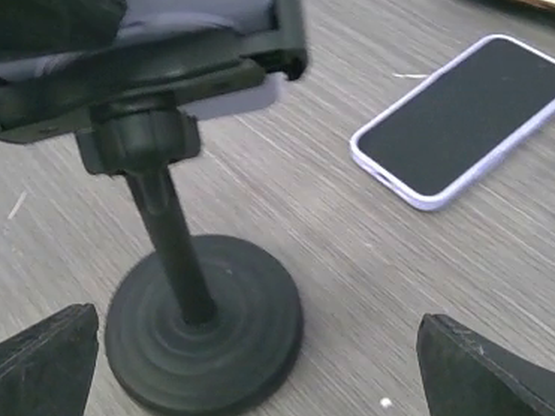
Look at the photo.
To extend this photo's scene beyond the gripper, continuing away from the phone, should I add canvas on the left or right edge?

left

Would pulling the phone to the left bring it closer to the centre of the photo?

yes

